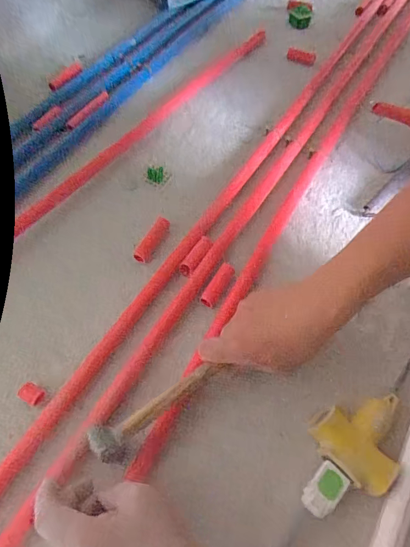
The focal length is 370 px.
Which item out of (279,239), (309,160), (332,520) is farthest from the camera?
(309,160)

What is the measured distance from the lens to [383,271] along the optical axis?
36.0 centimetres

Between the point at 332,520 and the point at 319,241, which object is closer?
the point at 332,520

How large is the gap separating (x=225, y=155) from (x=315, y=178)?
5.91 inches

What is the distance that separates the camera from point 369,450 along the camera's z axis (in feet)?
1.250

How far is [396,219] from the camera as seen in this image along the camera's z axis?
36.2 centimetres

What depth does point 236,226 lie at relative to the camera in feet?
1.758

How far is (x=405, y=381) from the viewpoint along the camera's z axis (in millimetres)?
434

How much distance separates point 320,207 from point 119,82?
0.450 metres

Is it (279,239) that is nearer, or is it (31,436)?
(31,436)

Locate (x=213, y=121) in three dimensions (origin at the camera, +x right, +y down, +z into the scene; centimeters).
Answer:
(1.5, -26.3, 64.8)

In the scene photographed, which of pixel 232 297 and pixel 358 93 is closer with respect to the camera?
pixel 232 297

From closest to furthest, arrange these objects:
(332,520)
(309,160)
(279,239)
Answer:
(332,520), (279,239), (309,160)

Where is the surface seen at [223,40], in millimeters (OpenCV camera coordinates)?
(45, -575, 926)

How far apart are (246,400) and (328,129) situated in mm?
472

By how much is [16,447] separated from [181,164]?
441 millimetres

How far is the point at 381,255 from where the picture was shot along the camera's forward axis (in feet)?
1.183

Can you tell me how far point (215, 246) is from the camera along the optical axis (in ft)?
1.701

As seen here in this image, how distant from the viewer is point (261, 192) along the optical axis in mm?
573

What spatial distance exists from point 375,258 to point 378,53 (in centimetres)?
62.9

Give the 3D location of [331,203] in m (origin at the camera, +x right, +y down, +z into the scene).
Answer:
(0.194, -0.107, 0.577)

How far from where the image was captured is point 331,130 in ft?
2.104

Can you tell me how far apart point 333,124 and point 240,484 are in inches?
22.35
